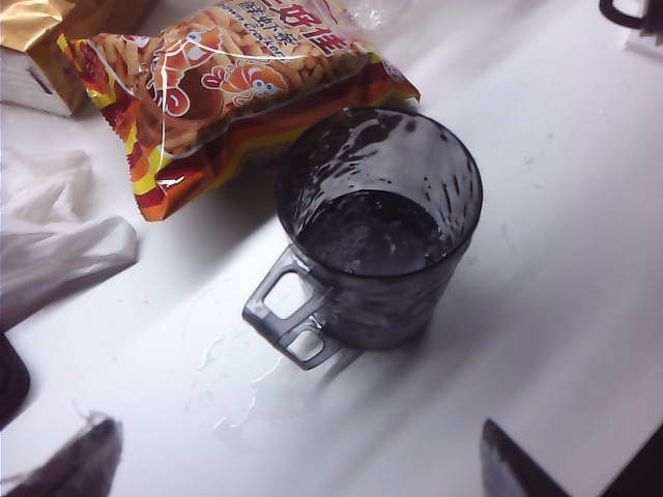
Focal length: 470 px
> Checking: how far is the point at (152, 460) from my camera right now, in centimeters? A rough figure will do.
22cm
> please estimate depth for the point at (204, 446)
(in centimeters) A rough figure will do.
22cm
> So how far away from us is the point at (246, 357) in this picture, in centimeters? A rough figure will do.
24cm
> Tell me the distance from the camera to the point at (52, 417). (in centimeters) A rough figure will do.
23cm
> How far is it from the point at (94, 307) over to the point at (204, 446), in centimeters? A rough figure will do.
10cm
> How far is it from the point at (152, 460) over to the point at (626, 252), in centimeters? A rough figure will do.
27cm
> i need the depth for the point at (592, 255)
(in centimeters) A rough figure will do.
26cm
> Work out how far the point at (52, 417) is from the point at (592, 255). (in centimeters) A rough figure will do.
29cm
